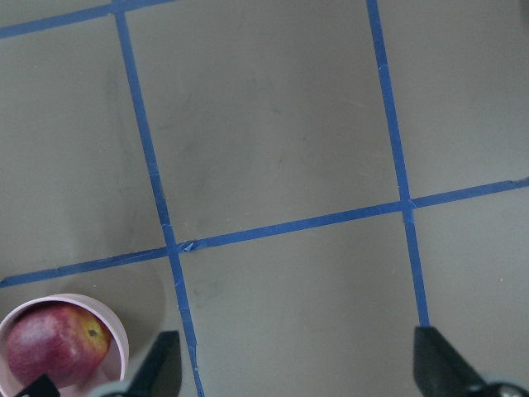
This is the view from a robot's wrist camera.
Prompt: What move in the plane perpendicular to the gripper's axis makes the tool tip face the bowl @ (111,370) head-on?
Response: 165 mm to the left and 129 mm down

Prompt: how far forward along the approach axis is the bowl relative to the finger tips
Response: around 198 mm

